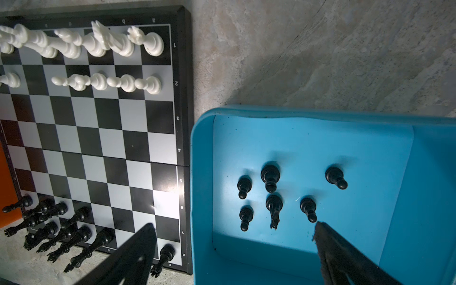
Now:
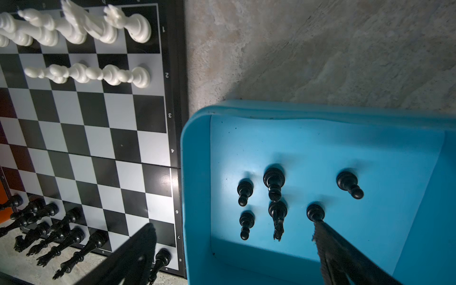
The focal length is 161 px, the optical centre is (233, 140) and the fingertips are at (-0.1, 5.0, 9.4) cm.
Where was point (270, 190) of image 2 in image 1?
[267, 183]
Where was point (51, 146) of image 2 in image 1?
[66, 147]
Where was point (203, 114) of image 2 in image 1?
[210, 115]
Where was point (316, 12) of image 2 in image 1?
[303, 32]
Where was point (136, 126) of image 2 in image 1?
[146, 129]
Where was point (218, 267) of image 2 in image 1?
[219, 261]
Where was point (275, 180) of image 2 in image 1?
[271, 174]
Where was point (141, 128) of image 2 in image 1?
[151, 130]
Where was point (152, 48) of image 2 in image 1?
[164, 60]
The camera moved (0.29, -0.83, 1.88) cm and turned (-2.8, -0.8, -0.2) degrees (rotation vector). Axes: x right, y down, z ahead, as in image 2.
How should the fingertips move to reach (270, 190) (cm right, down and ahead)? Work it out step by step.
In image 1: (267, 183)
Lens distortion: small
Without the rotation = (267, 183) rotated by (2.8, 0.8, 0.2) degrees = (269, 175)
Shift in y = 175 - 190 = -15 px
Pixels from centre = 175 - 140 = 35 px
Depth = (focal length * move down - pixels from centre * move ahead) / shift = (161 * (-0.83) - 35 * 1.88) / (-15) = (-133.63 - 65.8) / (-15) = -199.43 / (-15) = 13.3 cm
Right of the camera: about 3.0 cm
Down from the camera: about 3.9 cm
From the fingertips = (right, down, depth) - fingertips = (3.0, 3.9, 13.3) - (-0.1, 5.0, 9.4) = (3.1, -1.1, 3.9) cm
Would the fingertips close on that exact spot? no
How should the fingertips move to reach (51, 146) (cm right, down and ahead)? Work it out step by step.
In image 1: (66, 147)
Lens distortion: small
Without the rotation = (66, 147) rotated by (2.8, 0.8, 0.2) degrees = (71, 139)
Shift in x = 71 - 51 = 20 px
Pixels from centre = 71 - 233 = -162 px
Depth = (focal length * move right - pixels from centre * move ahead) / shift = (161 * 0.29 - (-162) * 1.88) / 20 = (46.69 - (-304.56)) / 20 = 351.25 / 20 = 17.6 cm
Right of the camera = (x - centre x) * depth / focal length = (51 - 233) * 17.6 / 161 = -19.9 cm
Down from the camera = (y - centre y) * depth / focal length = (146 - 140) * 17.6 / 161 = 0.7 cm
From the fingertips = (right, down, depth) - fingertips = (-19.9, 0.7, 17.6) - (-0.1, 5.0, 9.4) = (-19.8, -4.3, 8.2) cm
Would the fingertips close on that exact spot? no
